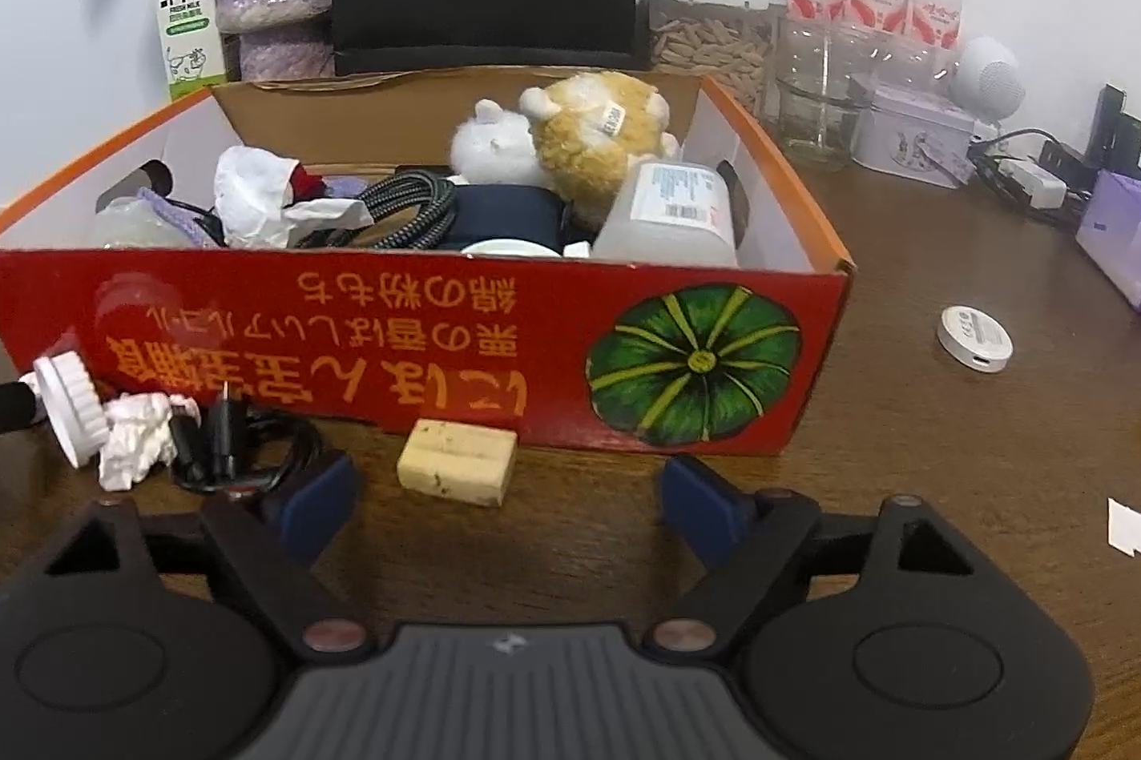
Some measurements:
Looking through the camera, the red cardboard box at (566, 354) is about 16 centimetres away.
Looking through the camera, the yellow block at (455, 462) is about 17 centimetres away.
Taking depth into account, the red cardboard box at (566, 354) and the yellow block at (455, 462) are 5 centimetres apart.
